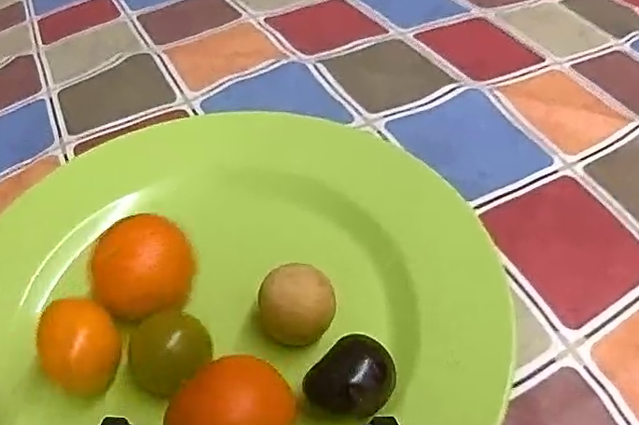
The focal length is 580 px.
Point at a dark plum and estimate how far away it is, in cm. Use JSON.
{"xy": [350, 376], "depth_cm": 16.9}
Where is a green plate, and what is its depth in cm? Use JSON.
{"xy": [437, 231], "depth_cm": 21.3}
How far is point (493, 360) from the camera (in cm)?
17.3
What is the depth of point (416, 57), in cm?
32.7
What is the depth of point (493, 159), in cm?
26.1
